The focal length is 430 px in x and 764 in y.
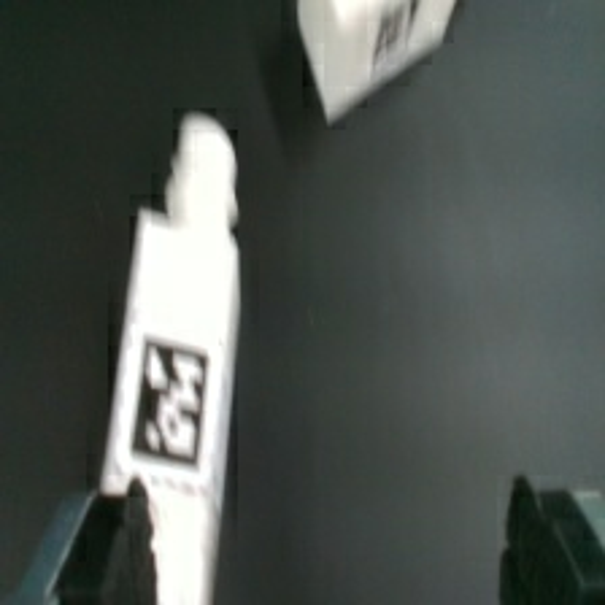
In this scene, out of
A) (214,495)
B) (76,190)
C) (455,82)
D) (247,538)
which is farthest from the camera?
(455,82)

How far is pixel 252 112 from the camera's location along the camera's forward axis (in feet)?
0.618

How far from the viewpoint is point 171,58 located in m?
0.190

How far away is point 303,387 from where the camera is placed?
0.163 metres

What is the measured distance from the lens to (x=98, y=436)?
151 mm

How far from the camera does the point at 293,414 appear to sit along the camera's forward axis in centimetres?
16.0

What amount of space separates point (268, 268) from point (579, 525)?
0.121 metres

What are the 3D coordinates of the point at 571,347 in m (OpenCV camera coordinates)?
(0.110, 0.012, 0.178)

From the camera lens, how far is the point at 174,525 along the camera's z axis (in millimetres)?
116

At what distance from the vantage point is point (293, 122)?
18.9 cm

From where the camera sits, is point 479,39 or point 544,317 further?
point 479,39

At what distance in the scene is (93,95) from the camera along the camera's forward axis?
0.595ft

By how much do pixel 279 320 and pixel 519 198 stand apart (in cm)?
11.3

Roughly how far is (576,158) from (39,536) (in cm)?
23.8

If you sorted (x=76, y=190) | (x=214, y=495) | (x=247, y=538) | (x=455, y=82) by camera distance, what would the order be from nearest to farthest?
1. (x=214, y=495)
2. (x=247, y=538)
3. (x=76, y=190)
4. (x=455, y=82)

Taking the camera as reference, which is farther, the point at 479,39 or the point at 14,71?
the point at 479,39

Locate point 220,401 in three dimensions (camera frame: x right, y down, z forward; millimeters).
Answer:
(-26, 17, 127)

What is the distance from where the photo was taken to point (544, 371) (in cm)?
17.5

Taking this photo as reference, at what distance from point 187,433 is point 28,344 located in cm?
7.6

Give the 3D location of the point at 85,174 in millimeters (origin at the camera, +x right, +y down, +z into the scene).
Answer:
(-90, -28, 173)

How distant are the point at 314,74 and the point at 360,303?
0.217 feet

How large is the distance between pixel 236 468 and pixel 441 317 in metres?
0.089
